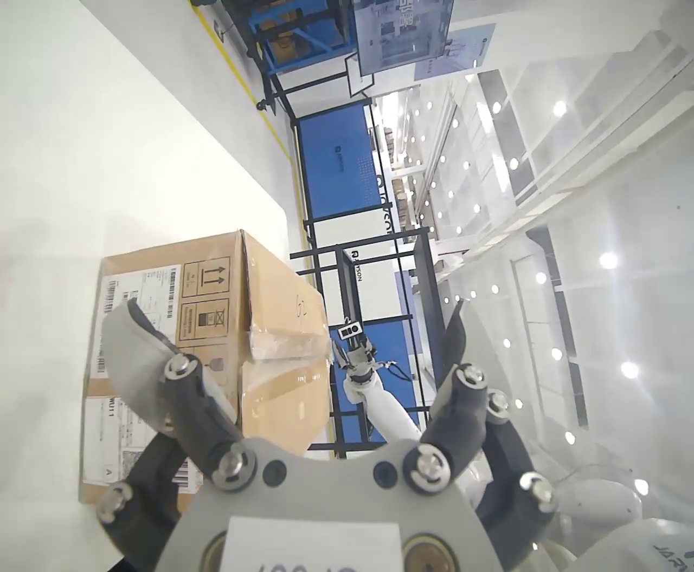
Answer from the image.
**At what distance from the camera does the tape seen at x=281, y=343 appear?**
0.27 metres

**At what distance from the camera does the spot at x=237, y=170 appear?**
0.59 metres

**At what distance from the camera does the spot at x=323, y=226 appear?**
3.44 metres

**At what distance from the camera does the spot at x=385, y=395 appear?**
0.70 metres

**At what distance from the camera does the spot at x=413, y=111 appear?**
4.13 metres

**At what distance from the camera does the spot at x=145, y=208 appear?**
0.32 metres

